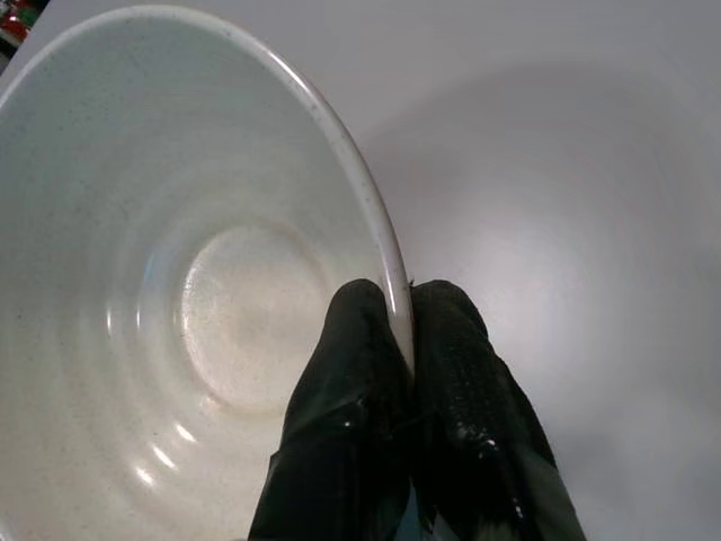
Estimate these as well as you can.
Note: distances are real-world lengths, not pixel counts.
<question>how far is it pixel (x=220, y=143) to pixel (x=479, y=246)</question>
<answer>Estimated: 11 centimetres.</answer>
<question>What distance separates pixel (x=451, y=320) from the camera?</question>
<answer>It's 7 centimetres away.</answer>
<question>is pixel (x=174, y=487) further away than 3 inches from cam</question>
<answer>yes</answer>
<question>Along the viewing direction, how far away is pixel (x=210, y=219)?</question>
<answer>15 centimetres, roughly.</answer>
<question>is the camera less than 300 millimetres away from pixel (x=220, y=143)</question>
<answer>yes</answer>
